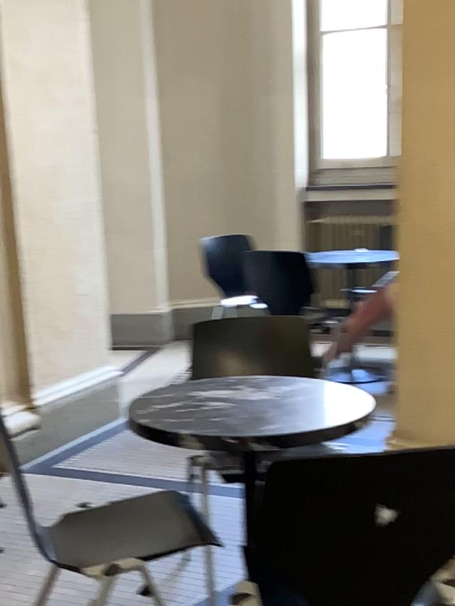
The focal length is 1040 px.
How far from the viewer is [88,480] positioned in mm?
4413

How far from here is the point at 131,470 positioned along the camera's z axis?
4.57 m

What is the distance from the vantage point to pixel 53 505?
399cm

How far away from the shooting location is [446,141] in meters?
3.57

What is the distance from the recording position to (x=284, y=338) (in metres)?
3.47

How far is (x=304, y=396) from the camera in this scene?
276cm

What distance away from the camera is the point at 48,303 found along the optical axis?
4.94 m
